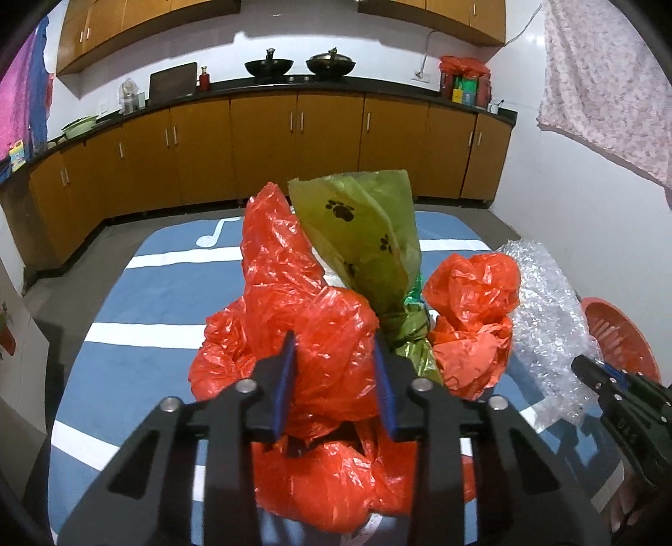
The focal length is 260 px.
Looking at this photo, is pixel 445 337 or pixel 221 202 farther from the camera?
pixel 221 202

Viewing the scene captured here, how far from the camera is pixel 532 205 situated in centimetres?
136.5

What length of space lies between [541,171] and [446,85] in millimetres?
1008

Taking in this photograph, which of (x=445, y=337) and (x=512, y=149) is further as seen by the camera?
(x=512, y=149)

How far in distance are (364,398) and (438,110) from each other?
5.709 ft

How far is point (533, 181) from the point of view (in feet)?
4.303

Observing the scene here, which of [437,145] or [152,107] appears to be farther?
[437,145]

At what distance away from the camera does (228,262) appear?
302mm

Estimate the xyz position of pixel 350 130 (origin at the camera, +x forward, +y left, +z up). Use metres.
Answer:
(1.346, -0.094, 0.849)

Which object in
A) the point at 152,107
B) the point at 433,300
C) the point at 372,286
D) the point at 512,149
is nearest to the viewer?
the point at 372,286

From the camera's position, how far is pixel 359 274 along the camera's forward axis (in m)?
0.149

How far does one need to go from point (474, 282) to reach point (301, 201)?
0.133 m

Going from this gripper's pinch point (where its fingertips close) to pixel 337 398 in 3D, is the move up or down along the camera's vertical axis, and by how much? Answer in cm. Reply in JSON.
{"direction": "down", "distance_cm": 2.1}

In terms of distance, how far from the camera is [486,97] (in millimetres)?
1436

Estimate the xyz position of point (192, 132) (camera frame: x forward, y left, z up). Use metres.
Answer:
(1.174, 0.832, 0.830)

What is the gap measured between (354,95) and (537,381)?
5.025 ft

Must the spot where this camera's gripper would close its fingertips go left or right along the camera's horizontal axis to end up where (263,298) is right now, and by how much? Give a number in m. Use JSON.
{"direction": "left", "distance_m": 0.037}

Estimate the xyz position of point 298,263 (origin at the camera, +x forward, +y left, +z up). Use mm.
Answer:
(139, 20, 6)

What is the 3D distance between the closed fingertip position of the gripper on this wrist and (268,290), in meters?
0.044

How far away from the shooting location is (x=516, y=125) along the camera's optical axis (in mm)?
1317

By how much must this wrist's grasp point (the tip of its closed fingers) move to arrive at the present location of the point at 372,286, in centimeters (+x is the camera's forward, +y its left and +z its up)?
(2.3, -2.3, 2.8)

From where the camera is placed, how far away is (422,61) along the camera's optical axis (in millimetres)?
1475

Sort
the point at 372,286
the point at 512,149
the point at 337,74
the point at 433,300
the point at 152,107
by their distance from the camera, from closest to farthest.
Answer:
1. the point at 372,286
2. the point at 433,300
3. the point at 152,107
4. the point at 337,74
5. the point at 512,149

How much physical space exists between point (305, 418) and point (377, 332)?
5.6cm

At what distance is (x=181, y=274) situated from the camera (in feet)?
0.916

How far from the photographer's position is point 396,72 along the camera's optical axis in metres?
1.533

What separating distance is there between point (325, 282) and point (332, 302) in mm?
20
